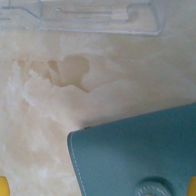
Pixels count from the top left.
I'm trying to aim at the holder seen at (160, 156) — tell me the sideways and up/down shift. I'd say 0.035 m right and 0.004 m up.
